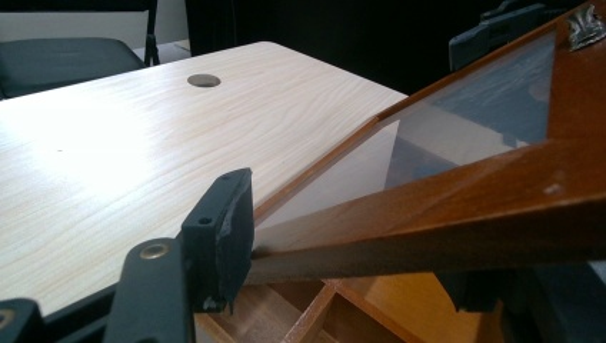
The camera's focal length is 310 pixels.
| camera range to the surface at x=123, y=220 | 25.7 centimeters |
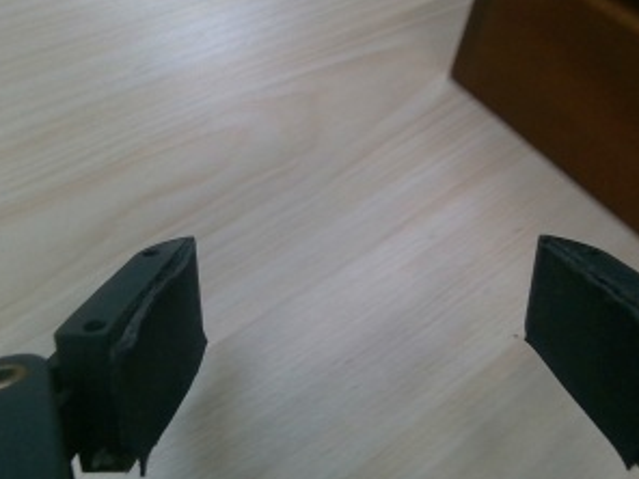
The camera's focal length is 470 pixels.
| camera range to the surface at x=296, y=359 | 12.2 centimeters |
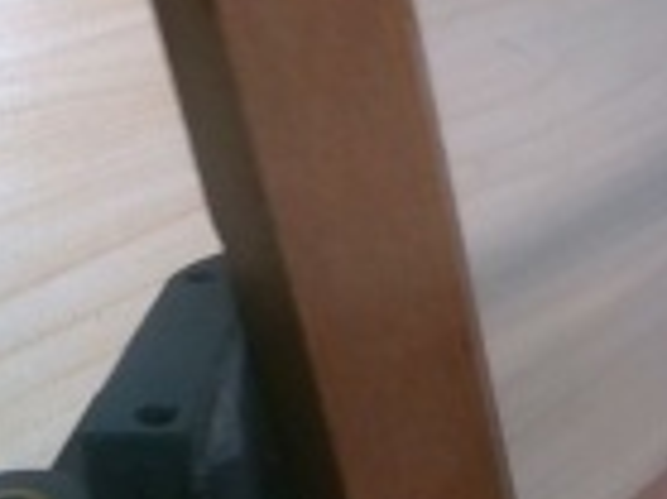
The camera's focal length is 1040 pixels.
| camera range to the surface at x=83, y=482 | 6.9 centimeters |
